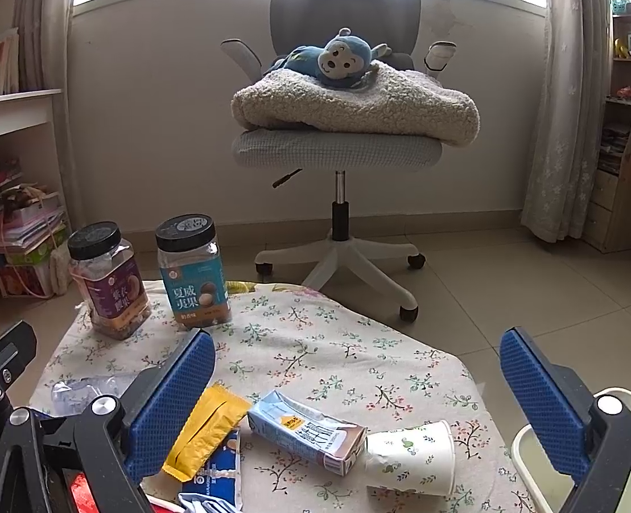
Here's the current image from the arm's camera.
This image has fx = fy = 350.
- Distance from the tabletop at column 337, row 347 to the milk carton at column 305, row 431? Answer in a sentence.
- Between the milk carton at column 305, row 431 and the tabletop at column 337, row 347, the distance is 0.163 m.
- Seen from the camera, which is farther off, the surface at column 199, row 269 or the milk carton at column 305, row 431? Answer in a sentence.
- Checking the surface at column 199, row 269 against the milk carton at column 305, row 431, the farther from the camera turns out to be the surface at column 199, row 269.
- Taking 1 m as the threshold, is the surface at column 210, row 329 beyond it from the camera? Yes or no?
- No.
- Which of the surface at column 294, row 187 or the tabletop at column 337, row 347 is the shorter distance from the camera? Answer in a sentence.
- In the comparison between the surface at column 294, row 187 and the tabletop at column 337, row 347, the closer to the camera is the tabletop at column 337, row 347.
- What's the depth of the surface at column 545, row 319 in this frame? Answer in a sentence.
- The distance between the lens and the surface at column 545, row 319 is 0.876 m.
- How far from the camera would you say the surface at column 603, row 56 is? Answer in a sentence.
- Relative to the camera, the surface at column 603, row 56 sits at a depth of 0.904 m.
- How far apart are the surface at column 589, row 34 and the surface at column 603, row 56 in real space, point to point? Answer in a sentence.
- Measured in 3D, the distance from the surface at column 589, row 34 to the surface at column 603, row 56 is 0.145 m.
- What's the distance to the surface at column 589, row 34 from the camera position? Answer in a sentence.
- Along the camera's viewing axis, the surface at column 589, row 34 is 0.844 m out.
